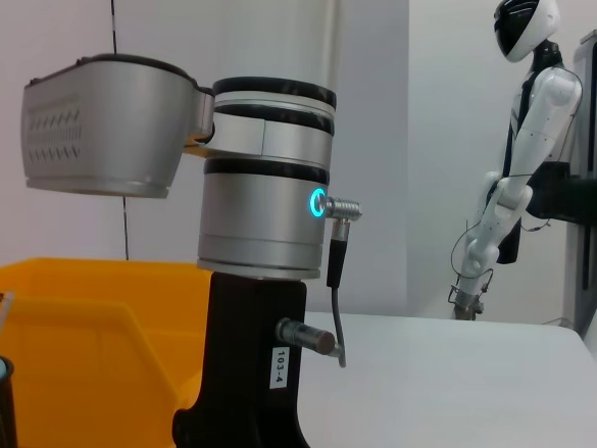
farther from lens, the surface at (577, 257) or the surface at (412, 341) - the surface at (577, 257)
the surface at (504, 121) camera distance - 2.16 metres
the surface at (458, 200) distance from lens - 2.24 metres
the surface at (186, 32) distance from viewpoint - 0.84 metres
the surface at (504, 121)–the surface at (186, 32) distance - 1.58 metres
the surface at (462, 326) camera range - 0.74 metres
